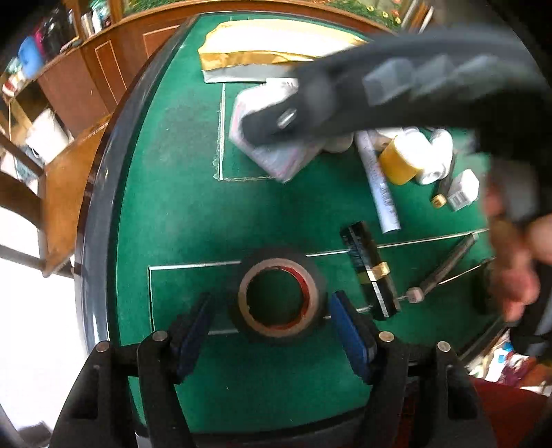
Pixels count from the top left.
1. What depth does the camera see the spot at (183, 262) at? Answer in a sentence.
In camera coordinates, the spot at (183, 262) has a depth of 5.2 inches.
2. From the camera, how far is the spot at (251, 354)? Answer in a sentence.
The spot at (251, 354) has a depth from the camera of 4.8 inches.
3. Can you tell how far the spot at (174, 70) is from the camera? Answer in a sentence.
In this image, the depth of the spot at (174, 70) is roughly 7.8 inches.
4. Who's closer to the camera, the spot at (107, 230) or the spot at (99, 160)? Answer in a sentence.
Comparing the spot at (107, 230) and the spot at (99, 160), the smaller distance from the camera belongs to the spot at (107, 230).
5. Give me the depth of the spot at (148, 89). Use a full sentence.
The distance from the camera to the spot at (148, 89) comes out to 6.7 inches.
